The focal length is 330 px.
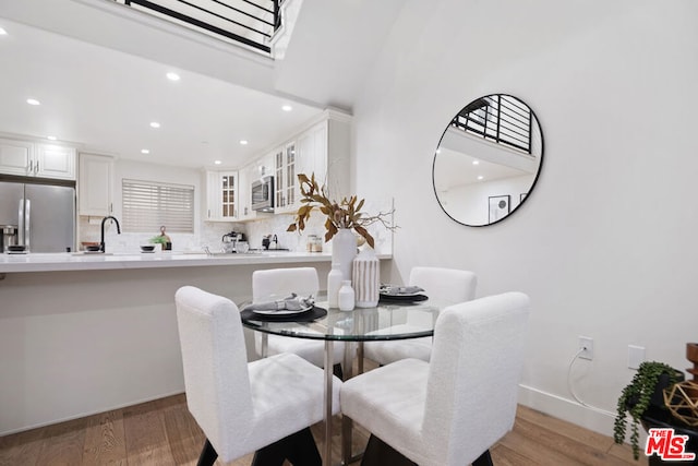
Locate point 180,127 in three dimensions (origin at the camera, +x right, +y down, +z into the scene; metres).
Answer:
(-1.91, -1.20, 3.74)

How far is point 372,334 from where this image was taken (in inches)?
45.0

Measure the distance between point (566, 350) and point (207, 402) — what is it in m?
1.94

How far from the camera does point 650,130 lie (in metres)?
1.64

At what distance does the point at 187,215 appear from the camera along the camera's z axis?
227 inches

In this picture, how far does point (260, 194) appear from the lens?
4.52m

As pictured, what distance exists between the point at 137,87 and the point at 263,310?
258cm

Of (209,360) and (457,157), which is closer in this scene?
(209,360)

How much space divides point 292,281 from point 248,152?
10.5ft

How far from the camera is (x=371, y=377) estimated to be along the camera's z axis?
134cm

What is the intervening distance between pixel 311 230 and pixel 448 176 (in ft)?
6.70

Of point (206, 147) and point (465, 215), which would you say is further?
point (206, 147)

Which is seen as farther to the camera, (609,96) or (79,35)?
(79,35)

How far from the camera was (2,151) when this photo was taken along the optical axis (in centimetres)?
396

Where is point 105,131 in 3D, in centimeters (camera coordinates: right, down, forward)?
(-285, -119, 387)

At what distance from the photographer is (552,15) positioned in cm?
201

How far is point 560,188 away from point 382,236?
1598 millimetres

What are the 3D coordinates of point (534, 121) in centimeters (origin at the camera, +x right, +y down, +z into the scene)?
(116, -69, 206)

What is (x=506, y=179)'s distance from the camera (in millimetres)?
2213

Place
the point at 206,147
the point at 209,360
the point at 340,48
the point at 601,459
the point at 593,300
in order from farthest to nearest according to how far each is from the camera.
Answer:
1. the point at 206,147
2. the point at 340,48
3. the point at 593,300
4. the point at 601,459
5. the point at 209,360

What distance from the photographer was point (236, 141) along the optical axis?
167 inches

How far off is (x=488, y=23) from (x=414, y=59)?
26.5 inches

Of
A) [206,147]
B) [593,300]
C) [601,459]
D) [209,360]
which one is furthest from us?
[206,147]
